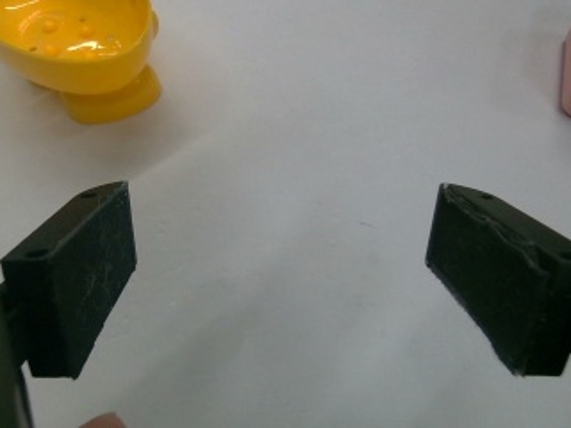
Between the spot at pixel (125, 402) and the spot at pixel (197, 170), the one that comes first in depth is the spot at pixel (125, 402).
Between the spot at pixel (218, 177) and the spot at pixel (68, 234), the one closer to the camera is the spot at pixel (68, 234).
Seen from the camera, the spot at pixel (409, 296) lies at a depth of 16cm.
